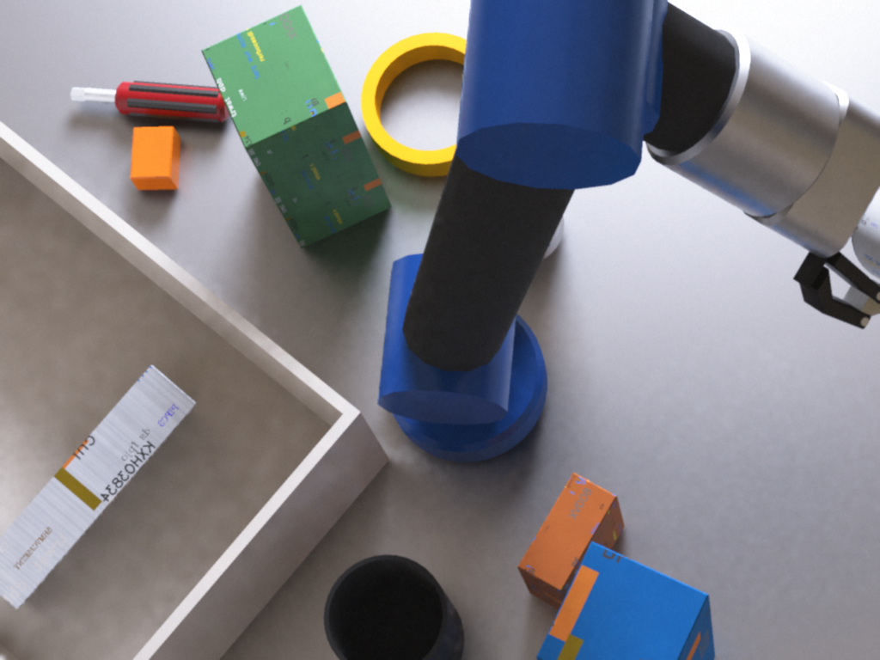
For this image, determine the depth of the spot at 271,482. about 5.1 feet
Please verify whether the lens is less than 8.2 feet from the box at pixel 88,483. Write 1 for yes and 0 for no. 1
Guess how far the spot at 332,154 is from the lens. about 4.9 feet
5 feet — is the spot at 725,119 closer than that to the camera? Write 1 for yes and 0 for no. 1
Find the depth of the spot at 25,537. about 4.8 feet
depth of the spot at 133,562 about 5.1 feet
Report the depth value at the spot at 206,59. about 4.7 feet
